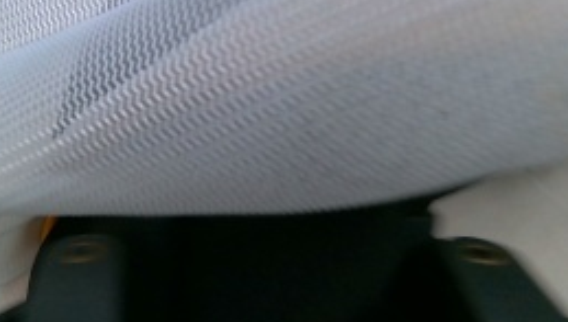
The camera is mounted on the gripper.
camera to pixel (558, 191) distance pls
A) 30 cm
B) 11 cm
C) 18 cm
C
camera to pixel (88, 257) distance pls
A) 8 cm
B) 17 cm
A
camera to pixel (555, 253) distance pls
A) 151 cm
B) 17 cm
C) 35 cm
D) 73 cm
B
camera to pixel (382, 174) distance pls
A) 9 cm
B) 15 cm
C) 5 cm
A
camera to pixel (115, 270) distance pls
A) 8 cm
B) 18 cm
C) 12 cm
A
camera to pixel (128, 130) distance pls
A) 15 cm
B) 8 cm
B
